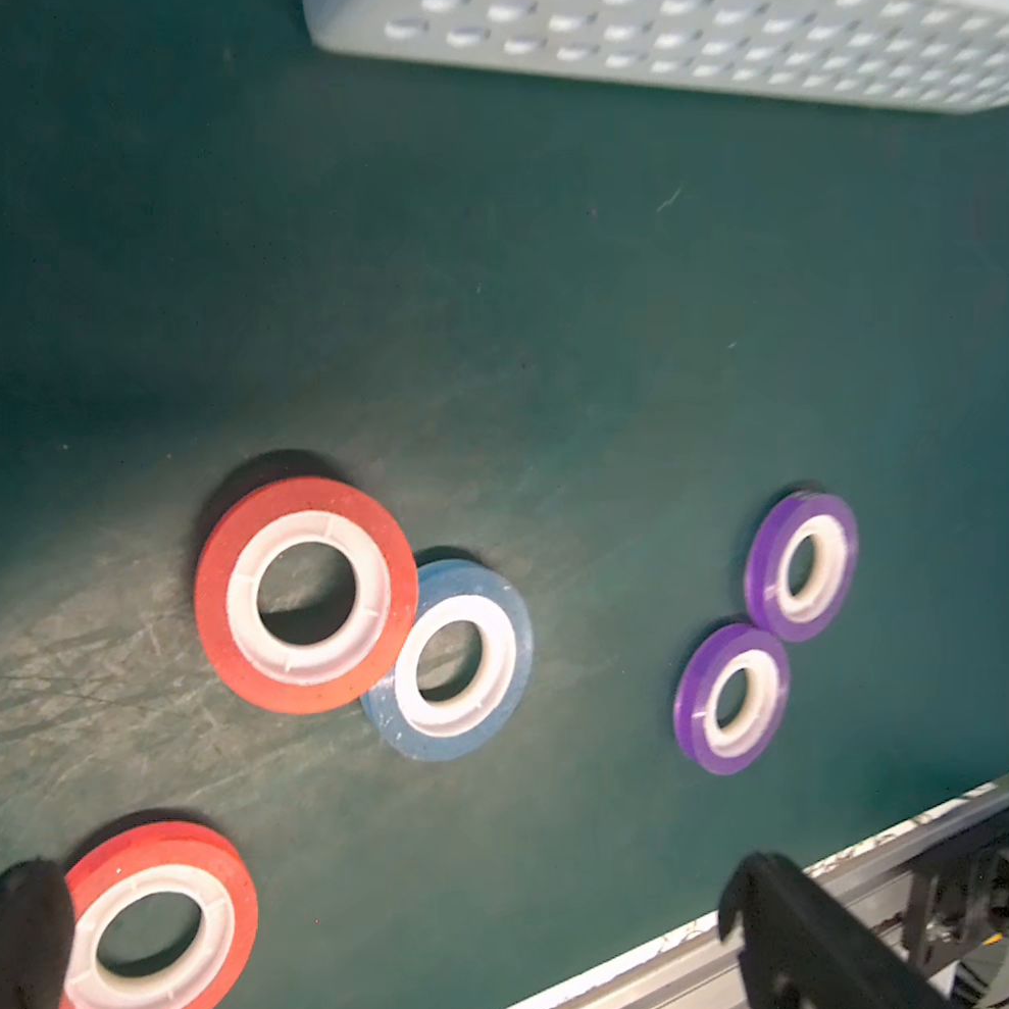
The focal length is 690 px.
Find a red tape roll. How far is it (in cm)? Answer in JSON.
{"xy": [279, 675], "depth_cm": 16.5}
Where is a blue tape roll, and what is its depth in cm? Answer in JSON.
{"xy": [429, 730], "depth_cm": 19.3}
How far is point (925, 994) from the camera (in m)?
0.064
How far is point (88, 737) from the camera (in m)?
0.156
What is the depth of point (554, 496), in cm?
20.7
